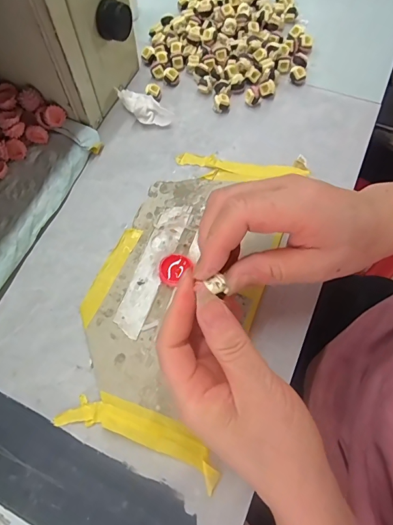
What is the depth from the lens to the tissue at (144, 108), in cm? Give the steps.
Edge pixels: (118, 89), (164, 127)
Physical span across the view ~ 6.0 cm
Span in the image = sqrt((164 - 118)**2 + (127 - 89)**2) = 60 px
Focal length ~ 360 px
Depth = focal length * physical span / span in the image = 360 * 6.0 / 60 = 36.0 cm
